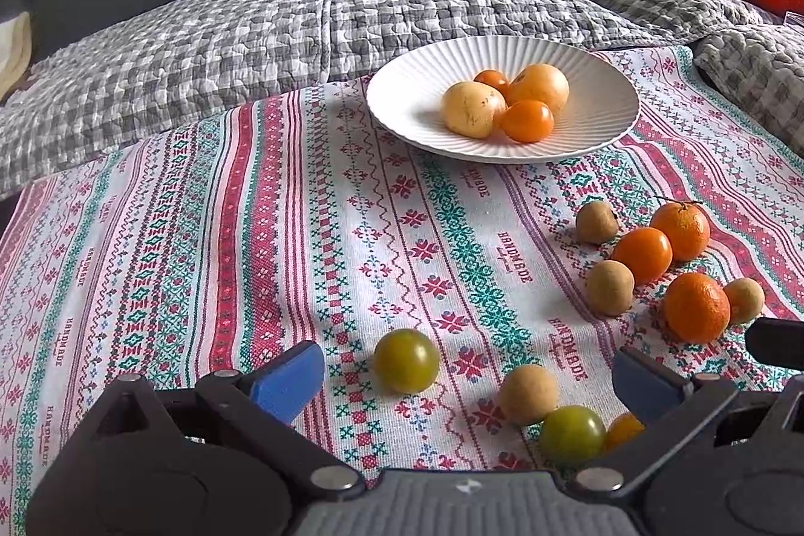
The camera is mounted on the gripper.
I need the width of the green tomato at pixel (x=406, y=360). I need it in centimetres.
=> 2.9 centimetres
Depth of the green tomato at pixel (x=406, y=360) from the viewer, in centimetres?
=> 18.5 centimetres
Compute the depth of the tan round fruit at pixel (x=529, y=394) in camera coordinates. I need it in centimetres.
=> 18.0 centimetres
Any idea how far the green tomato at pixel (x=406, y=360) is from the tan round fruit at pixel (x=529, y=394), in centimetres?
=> 5.3 centimetres
